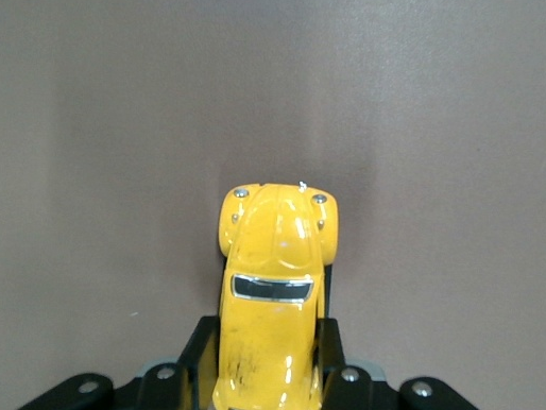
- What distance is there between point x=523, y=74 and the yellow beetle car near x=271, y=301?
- 14.5 cm
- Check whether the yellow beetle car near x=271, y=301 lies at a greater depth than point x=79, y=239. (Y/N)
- N
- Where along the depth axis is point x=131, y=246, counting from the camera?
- 18.3 cm
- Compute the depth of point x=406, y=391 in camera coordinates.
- 10.8 cm
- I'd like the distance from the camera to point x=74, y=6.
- 17.7 cm
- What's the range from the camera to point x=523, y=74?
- 17.1 cm
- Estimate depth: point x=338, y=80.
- 17.4 cm
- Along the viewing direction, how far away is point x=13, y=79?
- 18.0 cm
